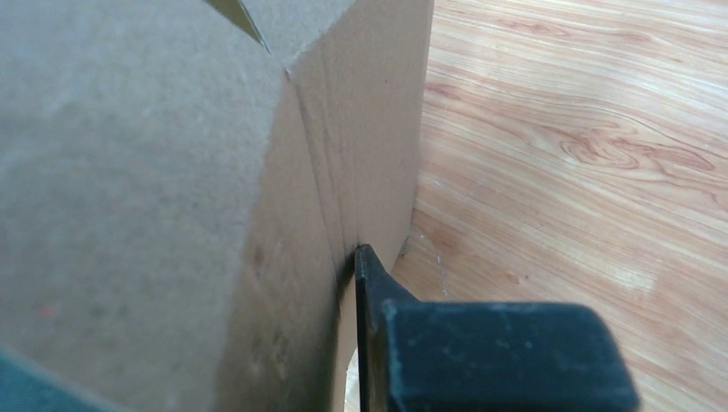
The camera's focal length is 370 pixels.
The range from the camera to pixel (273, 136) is 6.5 centimetres.
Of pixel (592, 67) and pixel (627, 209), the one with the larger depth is pixel (592, 67).
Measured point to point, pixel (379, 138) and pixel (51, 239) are 9.3 centimetres apart.
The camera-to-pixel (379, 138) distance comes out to 12.2 centimetres.
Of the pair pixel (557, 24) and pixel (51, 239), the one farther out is pixel (557, 24).
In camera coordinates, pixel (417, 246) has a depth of 25.6 centimetres.
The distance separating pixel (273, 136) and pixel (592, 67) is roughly 27.8 centimetres.
